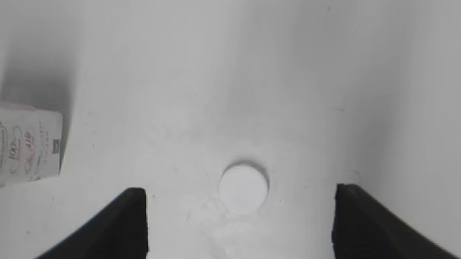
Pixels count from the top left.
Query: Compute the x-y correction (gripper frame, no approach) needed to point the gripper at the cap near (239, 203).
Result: 0.1 cm right, 9.8 cm down
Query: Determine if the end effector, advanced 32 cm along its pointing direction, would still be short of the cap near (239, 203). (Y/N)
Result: N
